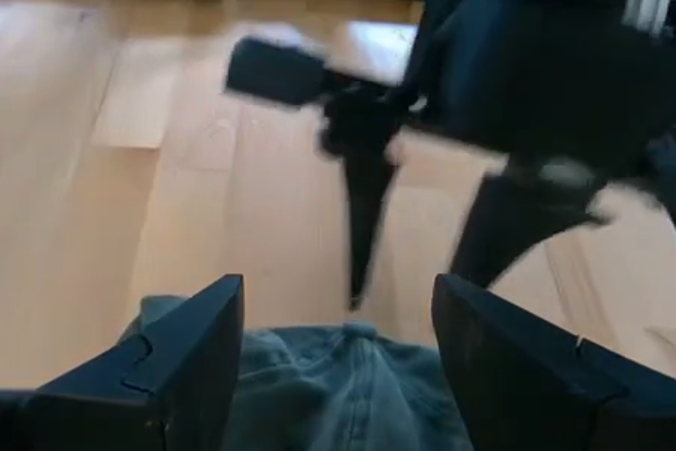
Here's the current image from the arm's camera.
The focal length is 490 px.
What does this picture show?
It shows two dark gripper fingers at the bottom edge with bluish-green fabric between them, and a blurry black mechanical-looking object above a light wooden surface.
The gripper should point straight at the point near [338, 387]. How far must it move in each in-plane direction? (Unit: cm) No need to be exact.
That's 1 cm right and 9 cm down.
how far do I still have to push forward to be even with the point near [338, 387]
(Unit: cm) No need to be exact.
About 8 cm.
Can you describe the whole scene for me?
The view looks over a pale wooden plank surface, with bright reflections near the top. A large, blurry black object with pointed parts reaches in from the upper right. At the bottom, a piece of bluish-green cloth with a visible seam lies between two dark gripper fingers.
